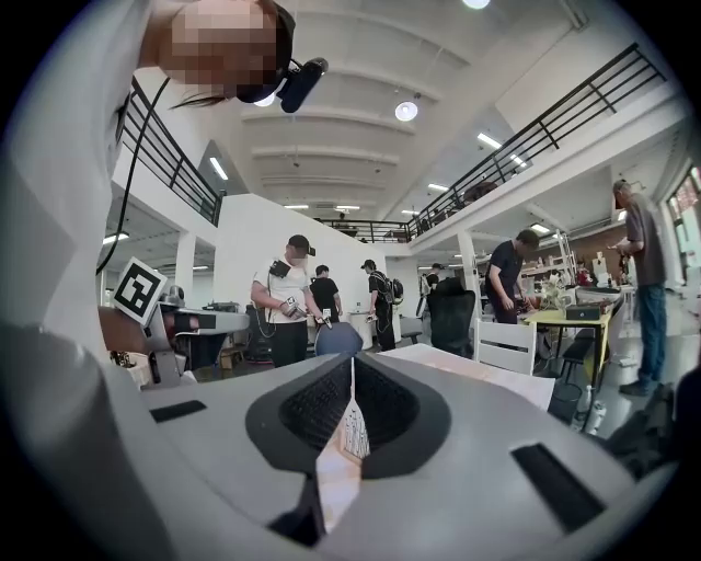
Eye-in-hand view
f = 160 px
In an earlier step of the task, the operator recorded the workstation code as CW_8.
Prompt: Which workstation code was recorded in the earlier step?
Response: CW_8

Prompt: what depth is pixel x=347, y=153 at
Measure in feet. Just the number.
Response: 17.0

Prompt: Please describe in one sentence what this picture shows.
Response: A wide-angle view shows a spacious indoor workshop with an upper gallery, in which several people are standing among tables and chairs, with part of a gripper in the foreground.

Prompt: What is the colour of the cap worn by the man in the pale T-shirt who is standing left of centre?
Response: Black

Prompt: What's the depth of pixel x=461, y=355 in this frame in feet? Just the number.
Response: 3.5

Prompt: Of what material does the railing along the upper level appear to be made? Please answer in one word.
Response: Metal

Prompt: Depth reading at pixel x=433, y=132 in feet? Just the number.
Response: 12.3

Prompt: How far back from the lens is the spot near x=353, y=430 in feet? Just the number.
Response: 0.8

